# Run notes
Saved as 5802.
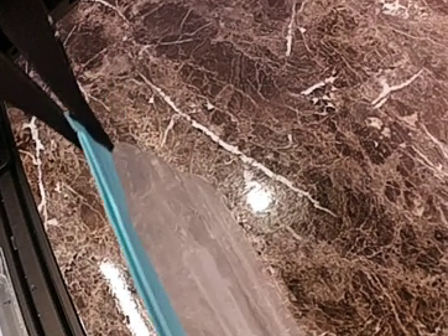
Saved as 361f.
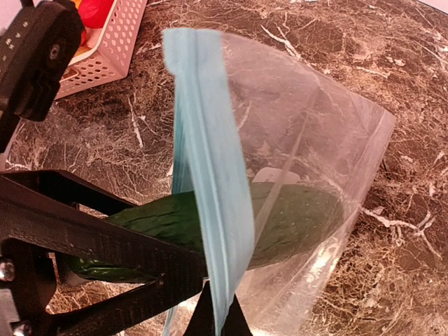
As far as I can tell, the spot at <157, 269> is seven centimetres from the camera.
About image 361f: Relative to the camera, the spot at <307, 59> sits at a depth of twenty-six centimetres.
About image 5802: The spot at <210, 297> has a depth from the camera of thirty-four centimetres.
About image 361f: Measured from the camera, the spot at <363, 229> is twenty centimetres away.
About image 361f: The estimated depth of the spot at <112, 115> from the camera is thirty-two centimetres.
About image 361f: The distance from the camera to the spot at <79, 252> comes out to six centimetres.
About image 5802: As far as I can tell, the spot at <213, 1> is fifty-two centimetres from the camera.
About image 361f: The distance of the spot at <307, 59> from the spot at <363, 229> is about twenty centimetres.
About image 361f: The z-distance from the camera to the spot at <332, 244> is twenty-one centimetres.
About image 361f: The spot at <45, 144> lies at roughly thirty-five centimetres from the camera.
